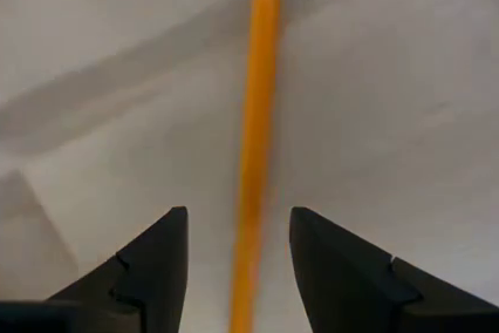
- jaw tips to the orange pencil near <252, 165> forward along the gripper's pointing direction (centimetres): 1.0
